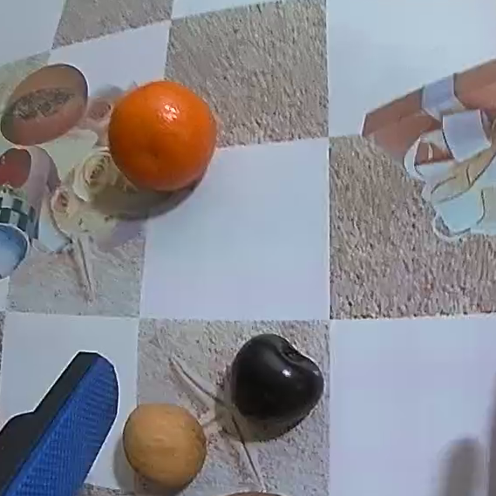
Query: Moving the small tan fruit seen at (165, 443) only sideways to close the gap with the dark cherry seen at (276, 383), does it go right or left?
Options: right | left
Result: right
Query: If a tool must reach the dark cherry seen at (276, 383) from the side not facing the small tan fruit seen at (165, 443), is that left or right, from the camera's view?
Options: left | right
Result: right
